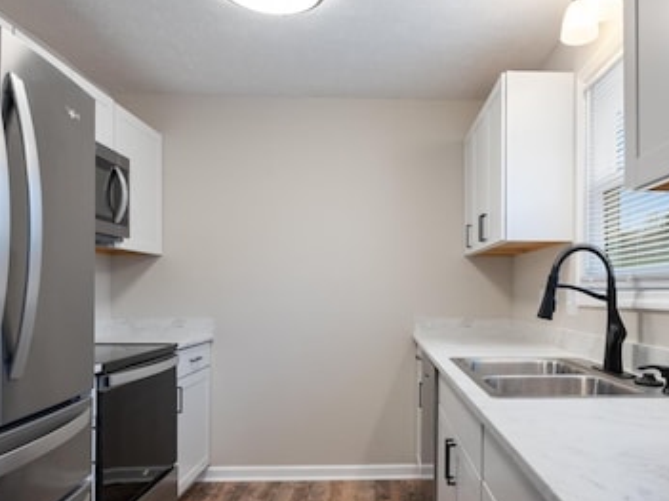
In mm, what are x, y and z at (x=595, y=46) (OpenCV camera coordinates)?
(1069, -826, 2150)

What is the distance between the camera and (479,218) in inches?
112

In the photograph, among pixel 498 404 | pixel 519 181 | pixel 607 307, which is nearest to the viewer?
pixel 498 404

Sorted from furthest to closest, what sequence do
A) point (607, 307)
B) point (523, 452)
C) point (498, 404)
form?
point (607, 307), point (498, 404), point (523, 452)

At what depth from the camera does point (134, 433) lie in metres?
2.31

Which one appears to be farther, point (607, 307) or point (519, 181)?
point (519, 181)

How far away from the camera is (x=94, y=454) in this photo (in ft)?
6.73

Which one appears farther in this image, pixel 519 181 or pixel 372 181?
pixel 372 181

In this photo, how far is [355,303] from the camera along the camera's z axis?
3431 mm

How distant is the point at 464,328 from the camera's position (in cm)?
336

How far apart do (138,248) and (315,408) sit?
141 cm

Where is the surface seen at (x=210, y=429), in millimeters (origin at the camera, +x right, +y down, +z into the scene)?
(-749, 1121, 3395)

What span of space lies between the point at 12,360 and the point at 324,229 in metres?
2.40

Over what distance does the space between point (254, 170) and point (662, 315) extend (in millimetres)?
2574

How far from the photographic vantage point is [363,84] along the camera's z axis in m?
3.28

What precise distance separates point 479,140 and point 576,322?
1.16 metres

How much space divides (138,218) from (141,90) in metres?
0.89

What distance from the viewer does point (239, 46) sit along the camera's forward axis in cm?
286

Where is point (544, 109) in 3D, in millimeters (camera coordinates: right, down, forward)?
(936, -620, 2346)

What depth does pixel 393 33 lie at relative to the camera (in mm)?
2621

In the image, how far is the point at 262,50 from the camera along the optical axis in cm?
289

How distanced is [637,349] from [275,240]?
2.31 m
